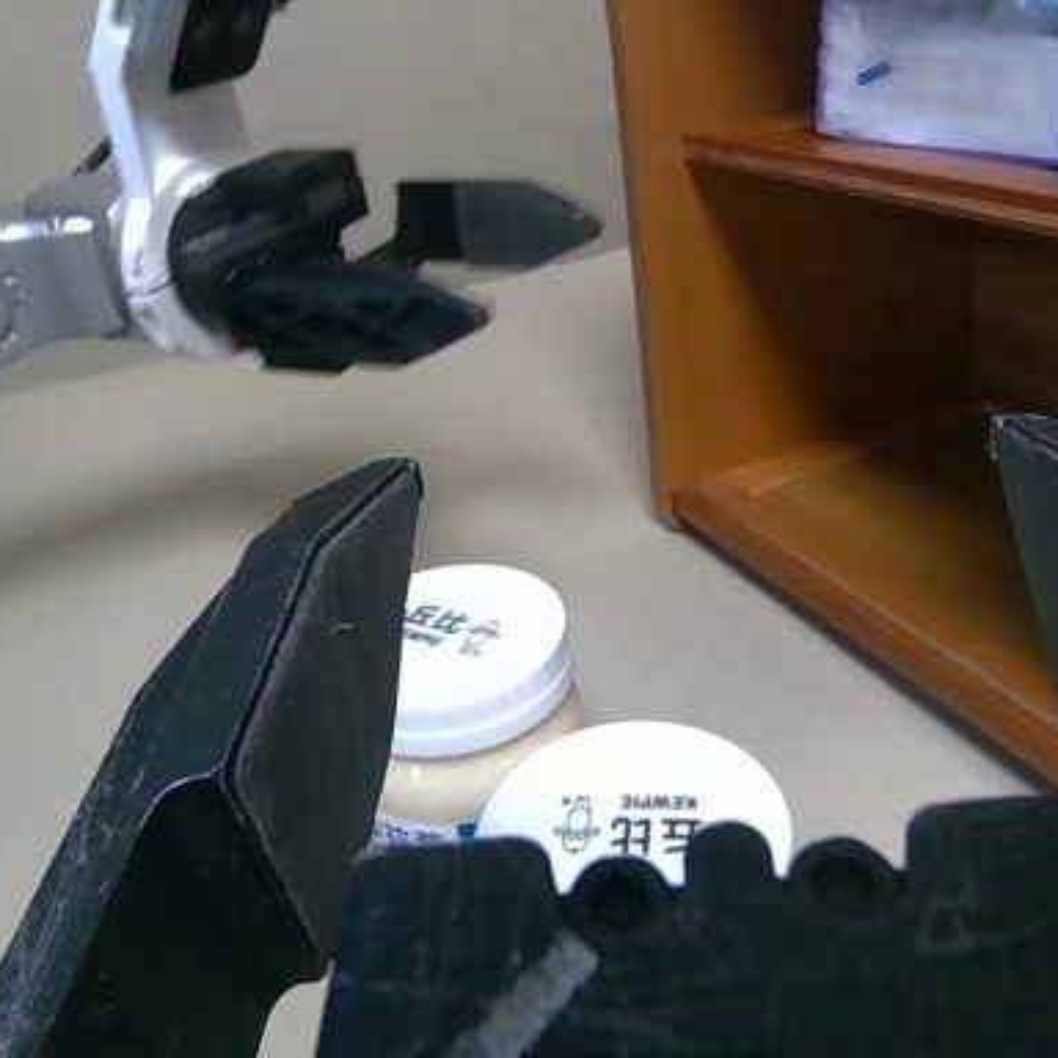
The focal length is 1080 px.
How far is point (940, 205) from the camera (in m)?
0.299
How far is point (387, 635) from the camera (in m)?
0.098
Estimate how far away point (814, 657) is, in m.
0.366
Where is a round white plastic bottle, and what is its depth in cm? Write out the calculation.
Location: (624, 789)
Endpoints: (485, 812), (782, 797)
Apparent size = sqrt((782 - 485)^2 + (812 - 797)^2) = 297 px
Actual size: about 5.1 cm
Depth = focal length * actual size / apparent size = 1080 * 5.1 / 297 = 18.5 cm
